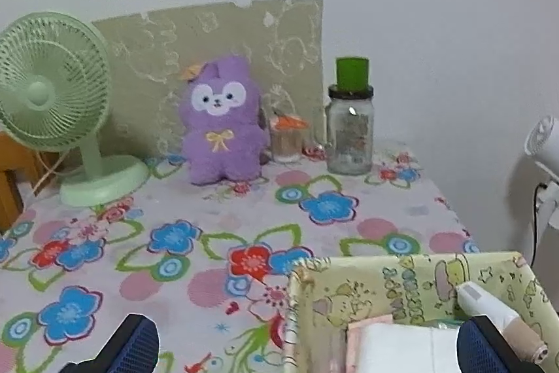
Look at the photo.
The purple plush toy seen at (224,141) is approximately 12.7 cm in width.
Looking at the yellow printed box seen at (329,291) and the green fan seen at (46,81), what sits nearer the lens is the yellow printed box.
distance from the green fan seen at (46,81) to the purple plush toy seen at (224,141) is roughly 29.5 cm
